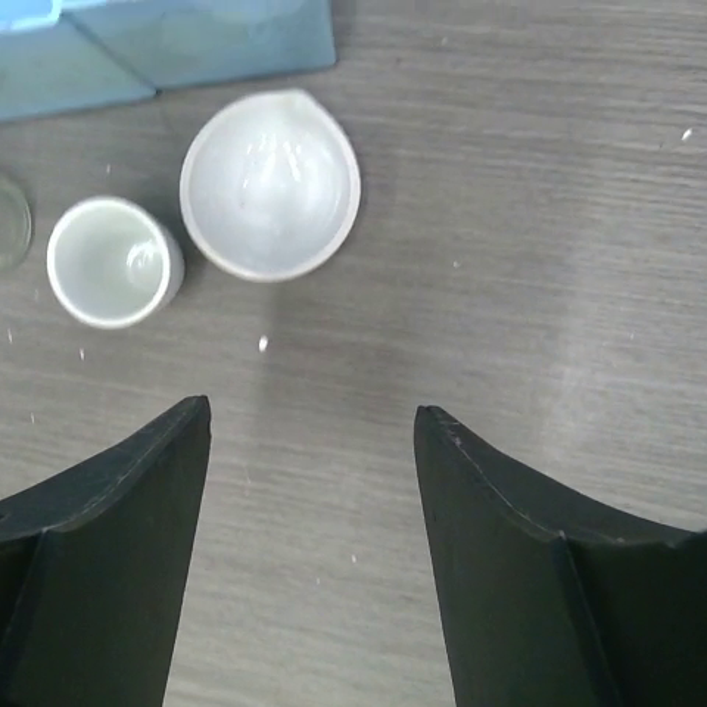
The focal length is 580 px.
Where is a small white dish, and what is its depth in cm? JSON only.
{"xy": [270, 177], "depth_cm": 21.0}
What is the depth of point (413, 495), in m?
0.23
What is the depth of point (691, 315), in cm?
21.0
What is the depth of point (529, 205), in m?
0.21
